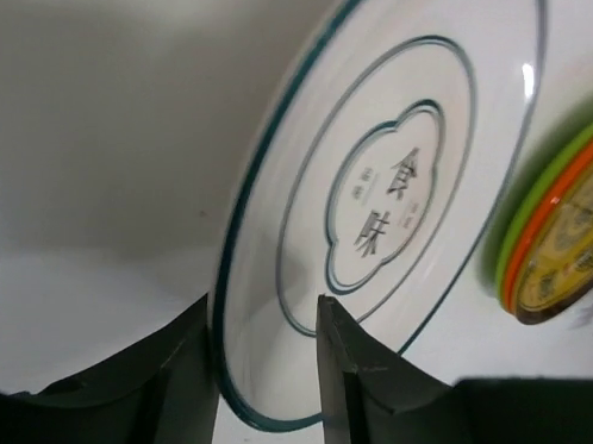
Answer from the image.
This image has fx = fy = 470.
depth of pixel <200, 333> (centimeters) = 10.8
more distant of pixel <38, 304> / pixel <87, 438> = pixel <38, 304>
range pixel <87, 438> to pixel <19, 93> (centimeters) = 9.3
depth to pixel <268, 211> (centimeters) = 14.8
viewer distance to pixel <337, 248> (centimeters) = 17.7
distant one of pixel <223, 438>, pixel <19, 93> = pixel <223, 438>
